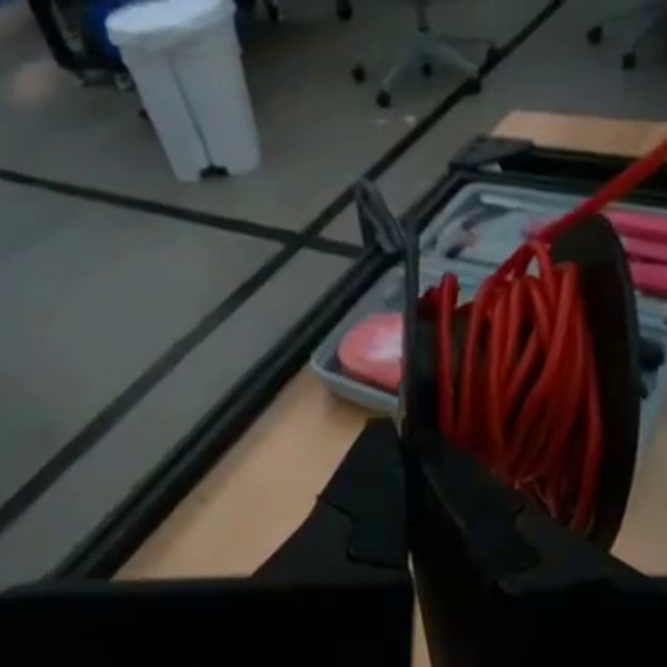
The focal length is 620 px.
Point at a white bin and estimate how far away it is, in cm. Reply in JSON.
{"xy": [172, 35], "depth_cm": 205.9}
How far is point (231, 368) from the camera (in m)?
1.624
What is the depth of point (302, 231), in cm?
206.9
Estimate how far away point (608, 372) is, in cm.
11.6
